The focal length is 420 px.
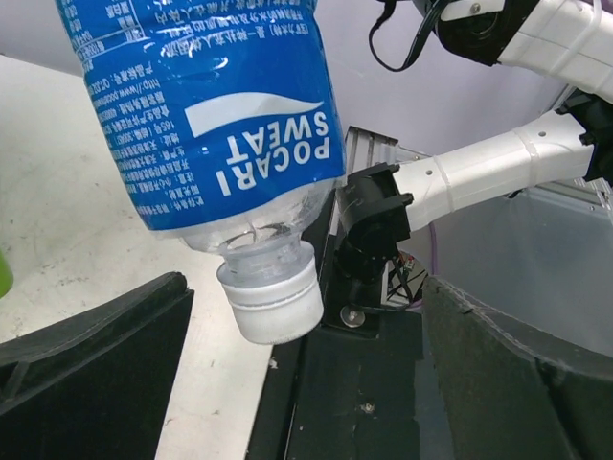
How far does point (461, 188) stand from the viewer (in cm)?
42.1

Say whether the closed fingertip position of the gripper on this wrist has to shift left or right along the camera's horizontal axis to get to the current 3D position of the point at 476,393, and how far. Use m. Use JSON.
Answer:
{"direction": "right", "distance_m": 0.040}

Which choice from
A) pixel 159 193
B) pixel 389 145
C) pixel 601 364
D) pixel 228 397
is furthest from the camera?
pixel 389 145

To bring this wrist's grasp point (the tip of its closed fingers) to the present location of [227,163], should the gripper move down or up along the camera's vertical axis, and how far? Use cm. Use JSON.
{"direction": "up", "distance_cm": 3.6}

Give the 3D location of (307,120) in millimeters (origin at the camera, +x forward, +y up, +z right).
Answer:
(113, 30, 0)

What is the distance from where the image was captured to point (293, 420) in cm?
40.9

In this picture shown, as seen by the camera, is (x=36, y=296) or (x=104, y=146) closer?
(x=36, y=296)

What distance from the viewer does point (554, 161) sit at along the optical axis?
399 millimetres

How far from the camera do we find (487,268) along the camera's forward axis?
60.2cm

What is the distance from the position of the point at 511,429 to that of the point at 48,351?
3.49 inches

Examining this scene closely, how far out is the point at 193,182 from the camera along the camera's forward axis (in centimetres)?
10.7

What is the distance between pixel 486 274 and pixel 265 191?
1.832 ft

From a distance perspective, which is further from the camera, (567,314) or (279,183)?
(567,314)

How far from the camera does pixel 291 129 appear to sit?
110 millimetres

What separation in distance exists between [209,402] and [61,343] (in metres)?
0.357

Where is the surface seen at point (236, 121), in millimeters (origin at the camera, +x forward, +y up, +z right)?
(103, 27, -17)

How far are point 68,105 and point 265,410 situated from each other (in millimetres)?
551

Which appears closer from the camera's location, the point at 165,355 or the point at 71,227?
the point at 165,355

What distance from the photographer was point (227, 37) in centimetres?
10.0

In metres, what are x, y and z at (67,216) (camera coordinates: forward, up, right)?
(0.517, 0.017, -0.295)

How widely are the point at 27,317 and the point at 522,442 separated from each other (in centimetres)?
48.2

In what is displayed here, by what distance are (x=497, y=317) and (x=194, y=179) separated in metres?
0.082

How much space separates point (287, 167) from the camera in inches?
4.42

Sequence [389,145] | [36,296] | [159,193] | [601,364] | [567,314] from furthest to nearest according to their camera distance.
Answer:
[389,145] → [567,314] → [36,296] → [159,193] → [601,364]

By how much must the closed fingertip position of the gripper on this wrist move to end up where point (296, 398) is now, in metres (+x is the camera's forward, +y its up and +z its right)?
(0.276, -0.155, -0.009)

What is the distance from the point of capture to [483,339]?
90mm

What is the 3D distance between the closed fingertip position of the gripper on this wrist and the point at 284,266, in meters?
0.020
